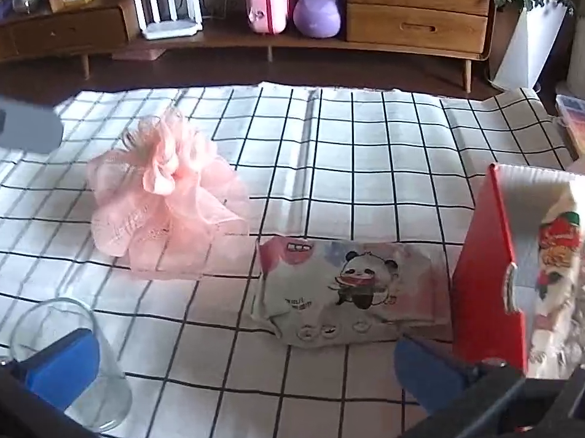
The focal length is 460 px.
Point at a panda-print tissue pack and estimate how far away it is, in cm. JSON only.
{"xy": [322, 292], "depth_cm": 30.4}
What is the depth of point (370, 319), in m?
0.29
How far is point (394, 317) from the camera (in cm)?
28.3
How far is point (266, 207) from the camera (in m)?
0.40
